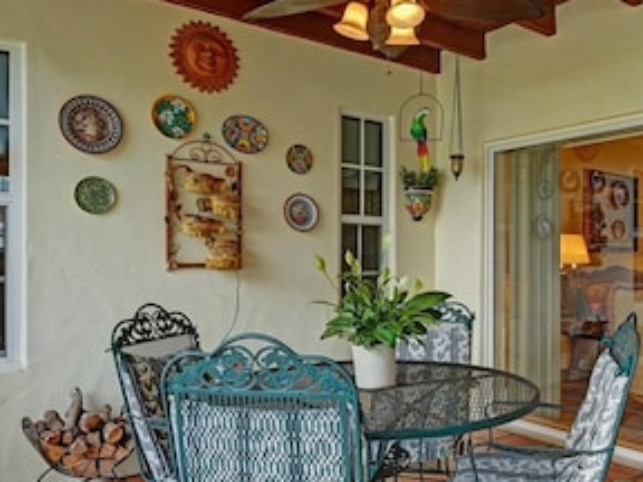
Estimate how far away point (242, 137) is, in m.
3.879
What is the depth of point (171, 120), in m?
3.576
